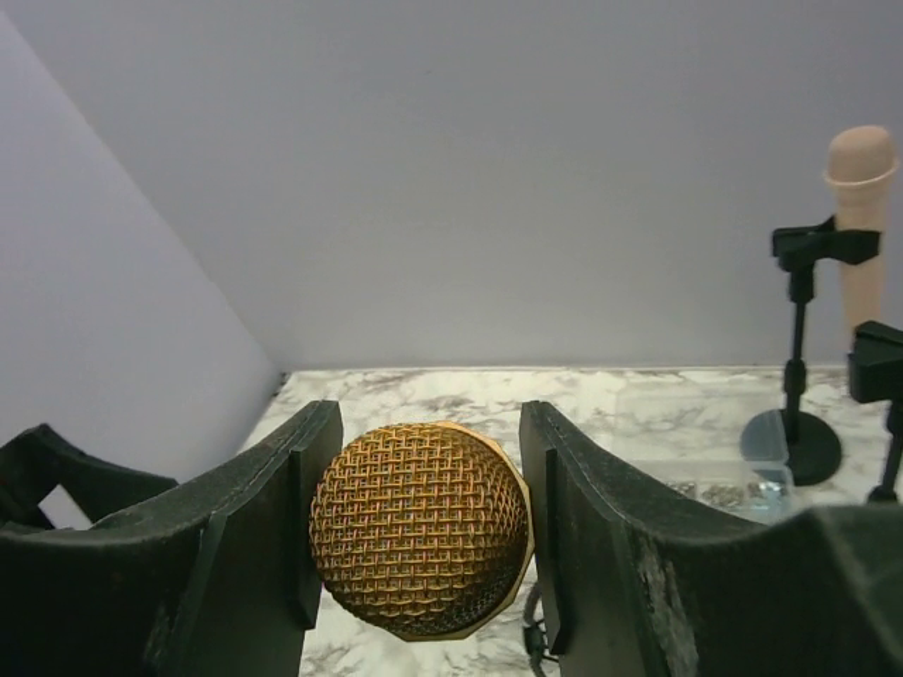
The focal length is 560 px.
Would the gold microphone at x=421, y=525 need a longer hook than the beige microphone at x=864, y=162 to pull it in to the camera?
No.
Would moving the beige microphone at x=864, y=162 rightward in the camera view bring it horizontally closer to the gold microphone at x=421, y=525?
No.
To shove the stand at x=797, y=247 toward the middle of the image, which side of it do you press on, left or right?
Right.
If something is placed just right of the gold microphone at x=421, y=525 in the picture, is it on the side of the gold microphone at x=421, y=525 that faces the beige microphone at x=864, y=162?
Yes.
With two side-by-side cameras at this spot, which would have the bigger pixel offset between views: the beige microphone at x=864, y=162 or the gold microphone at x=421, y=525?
The gold microphone.
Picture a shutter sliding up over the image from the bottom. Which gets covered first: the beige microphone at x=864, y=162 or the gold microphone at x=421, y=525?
The gold microphone.
